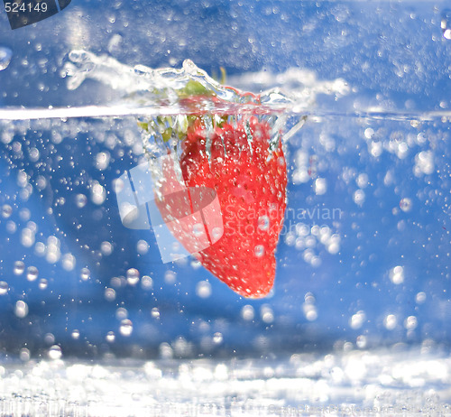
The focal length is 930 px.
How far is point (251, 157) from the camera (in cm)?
21.3
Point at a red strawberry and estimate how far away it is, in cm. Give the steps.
Position in the image: (240, 199)
Opposite edges: (229, 124), (254, 297)
Span in pixels = sqrt((254 - 229)**2 + (297 - 124)**2) = 175 px
True span ~ 4.0 cm
Distance from the camera = focal length * true span / span in pixels = 930 * 4.0 / 175 = 21.3 cm
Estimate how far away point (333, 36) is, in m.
0.215
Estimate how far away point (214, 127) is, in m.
0.212
